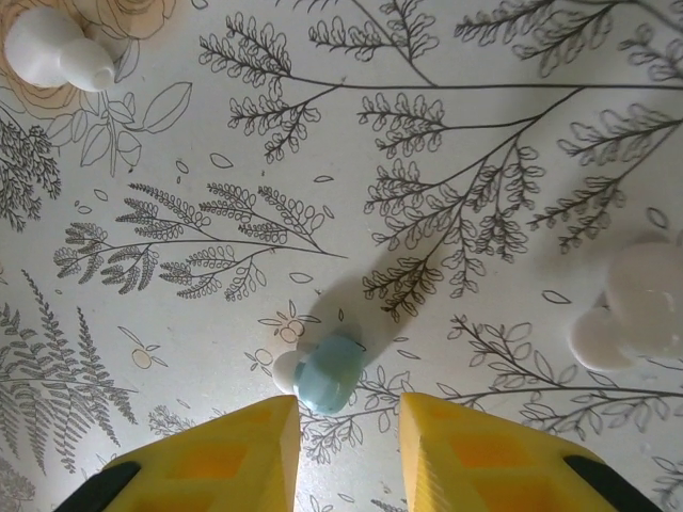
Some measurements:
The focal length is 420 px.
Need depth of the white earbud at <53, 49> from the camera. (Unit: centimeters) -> About 10.3 cm from the camera.
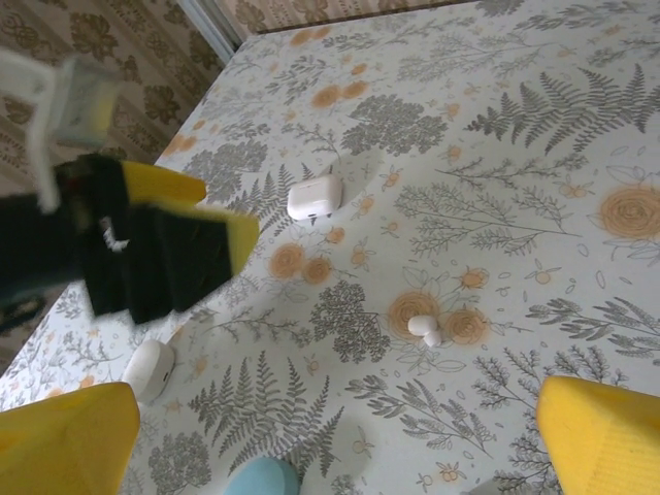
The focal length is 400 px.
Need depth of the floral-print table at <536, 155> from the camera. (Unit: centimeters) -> About 33.9 cm from the camera.
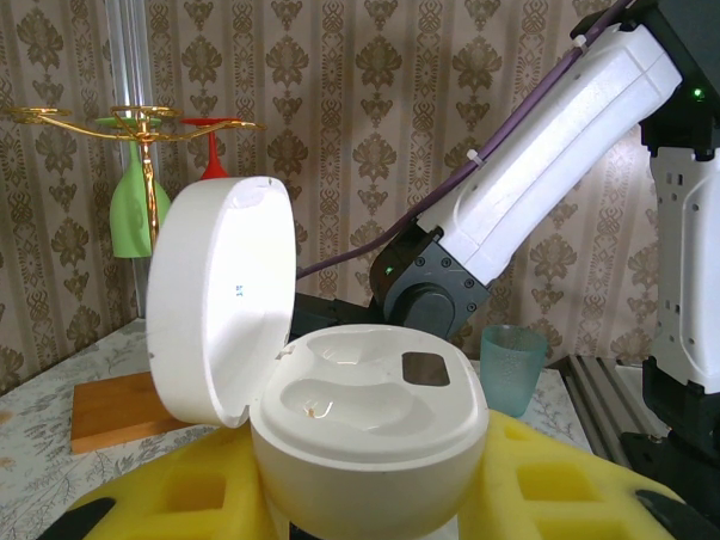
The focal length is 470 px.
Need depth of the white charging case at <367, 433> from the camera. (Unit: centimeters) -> About 6.5 cm from the camera.
